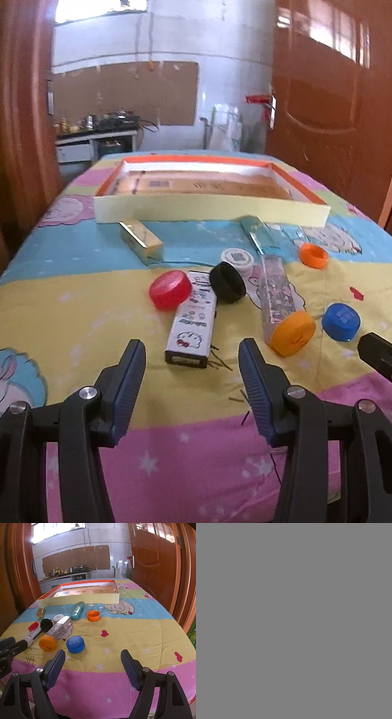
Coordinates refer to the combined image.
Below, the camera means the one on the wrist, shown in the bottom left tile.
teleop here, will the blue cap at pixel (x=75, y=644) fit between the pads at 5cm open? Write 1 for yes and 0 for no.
1
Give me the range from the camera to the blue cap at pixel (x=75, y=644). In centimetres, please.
14.0cm.
